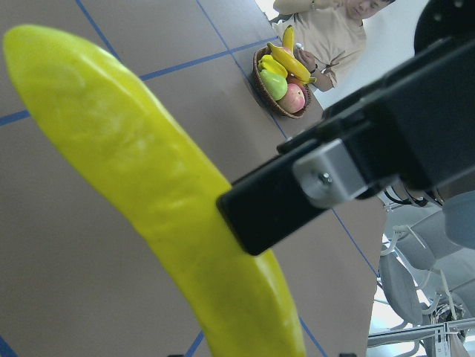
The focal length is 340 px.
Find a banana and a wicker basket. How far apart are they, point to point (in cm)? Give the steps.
Banana: pixel (294, 67), depth ≈ 98.4 cm
Wicker basket: pixel (264, 94), depth ≈ 92.8 cm
Difference across the image ≈ 12.8 cm
Depth difference = 98.4 − 92.8 = 5.6 cm
Distance = √(difference across the image² + depth difference²) = √(12.8² + 5.6²) = 14.0 cm
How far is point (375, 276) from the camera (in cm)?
105.3
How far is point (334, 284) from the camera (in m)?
0.856
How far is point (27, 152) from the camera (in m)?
0.437
